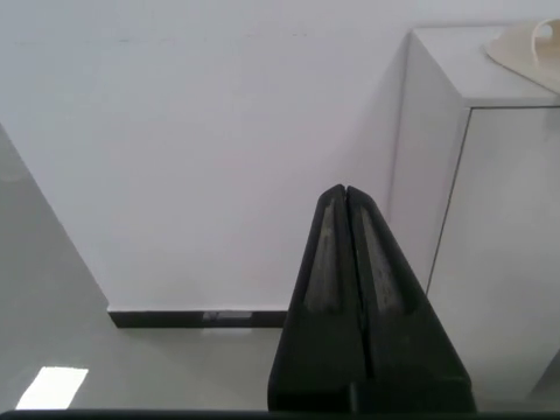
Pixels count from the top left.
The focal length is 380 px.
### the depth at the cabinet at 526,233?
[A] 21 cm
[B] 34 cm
B

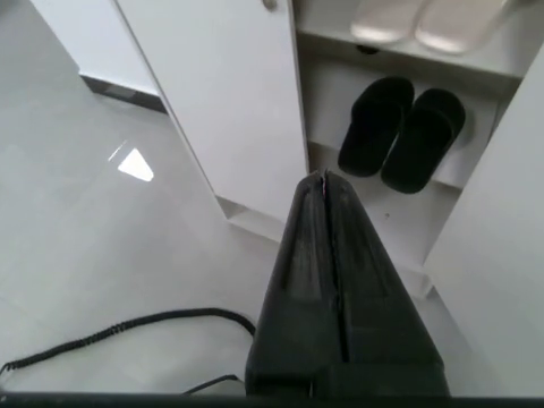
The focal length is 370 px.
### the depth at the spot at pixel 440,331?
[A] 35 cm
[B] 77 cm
B

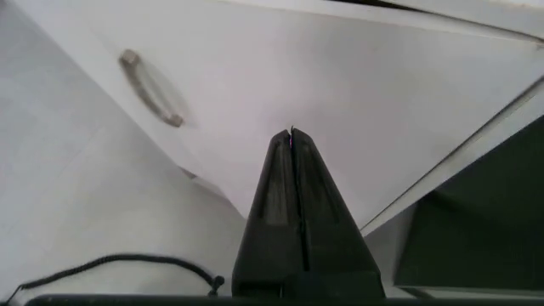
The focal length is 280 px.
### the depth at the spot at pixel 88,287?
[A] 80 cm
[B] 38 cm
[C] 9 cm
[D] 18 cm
A

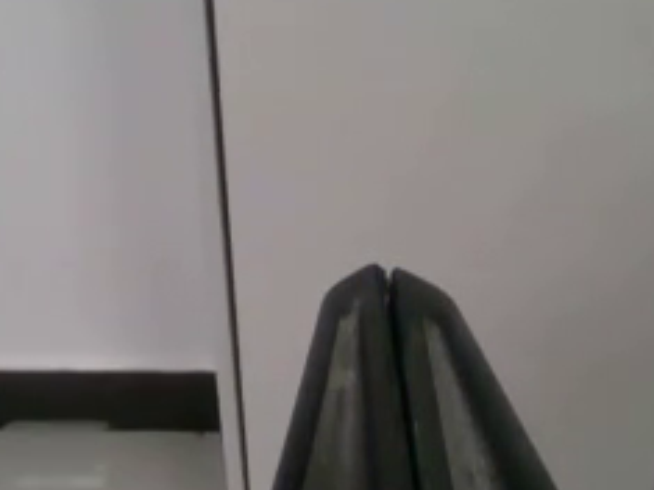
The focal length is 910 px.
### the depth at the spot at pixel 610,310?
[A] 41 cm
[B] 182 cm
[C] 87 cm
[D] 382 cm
A

